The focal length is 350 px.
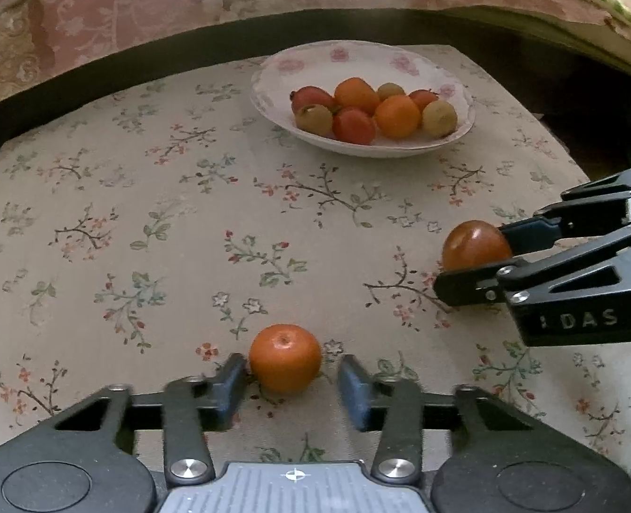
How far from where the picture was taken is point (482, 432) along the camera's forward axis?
0.066 metres

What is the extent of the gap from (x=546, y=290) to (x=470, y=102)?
0.207 metres

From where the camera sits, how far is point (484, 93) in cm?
32.8

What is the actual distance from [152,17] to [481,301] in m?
0.376

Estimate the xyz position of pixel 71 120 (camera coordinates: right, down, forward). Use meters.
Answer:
(-0.258, -0.153, 0.291)

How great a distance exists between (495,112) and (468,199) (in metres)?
0.150

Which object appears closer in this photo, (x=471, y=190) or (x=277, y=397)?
(x=277, y=397)

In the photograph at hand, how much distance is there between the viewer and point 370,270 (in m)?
0.201

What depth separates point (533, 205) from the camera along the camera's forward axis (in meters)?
0.237

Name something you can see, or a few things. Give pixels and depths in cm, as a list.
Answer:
- floral tablecloth [155, 228]: 21.3 cm
- dark red tomato [476, 245]: 16.9 cm
- loose orange [286, 358]: 14.2 cm
- white flowered plate [361, 51]: 31.1 cm

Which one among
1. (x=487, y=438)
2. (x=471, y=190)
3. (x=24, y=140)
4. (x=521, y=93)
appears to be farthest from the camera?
(x=521, y=93)

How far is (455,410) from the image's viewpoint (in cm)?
8.9

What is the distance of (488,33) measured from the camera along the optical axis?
0.380 m

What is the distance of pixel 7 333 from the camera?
15.9cm

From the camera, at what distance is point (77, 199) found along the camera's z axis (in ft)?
0.742

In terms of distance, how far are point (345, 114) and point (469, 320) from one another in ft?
0.521

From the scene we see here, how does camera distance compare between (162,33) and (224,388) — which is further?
(162,33)

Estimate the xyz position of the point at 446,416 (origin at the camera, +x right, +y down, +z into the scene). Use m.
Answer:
(0.040, 0.047, 0.092)
